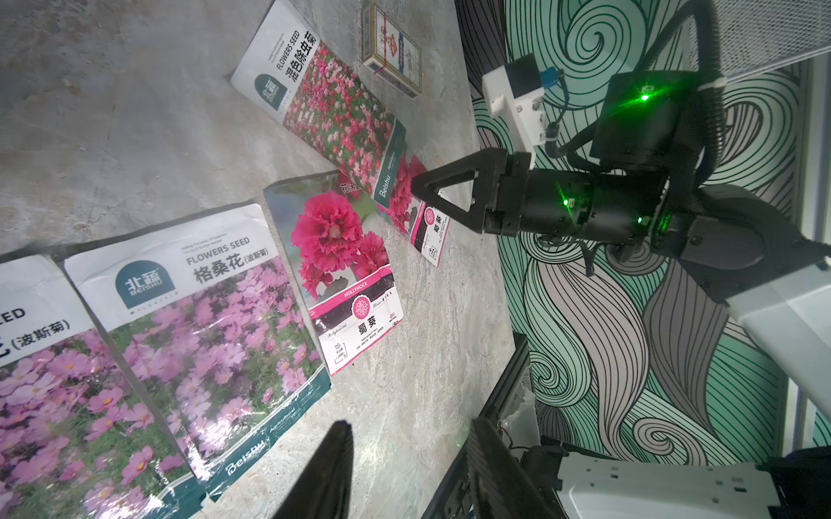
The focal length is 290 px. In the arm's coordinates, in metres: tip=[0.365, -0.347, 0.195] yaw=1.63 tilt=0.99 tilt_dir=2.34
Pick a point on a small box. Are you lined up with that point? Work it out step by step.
Small box: at (391, 55)
Where the gripper would land if it went straight down: (223, 357)
Error right in the picture ~ 0.147 m
Error up in the picture ~ 0.304 m
Picture right, in the arm's axes = (cos(yaw), sin(yaw)) = (cos(1.63), sin(1.63)) = (-0.059, 0.998)
Picture up, in the arm's axes = (-sin(yaw), cos(yaw)) = (-0.998, -0.059)
Move = error right * picture right + error up * picture up = 0.147 * (-0.059, 0.998) + 0.304 * (-0.998, -0.059) = (-0.312, 0.129) m
Goal = tip + move = (0.365, -0.347) + (-0.312, 0.129) = (0.053, -0.218) m
Length of the move = sqrt((-0.312)**2 + 0.129**2) = 0.338 m
Lined up (within 0.02 m)? 0.338 >= 0.02, so no
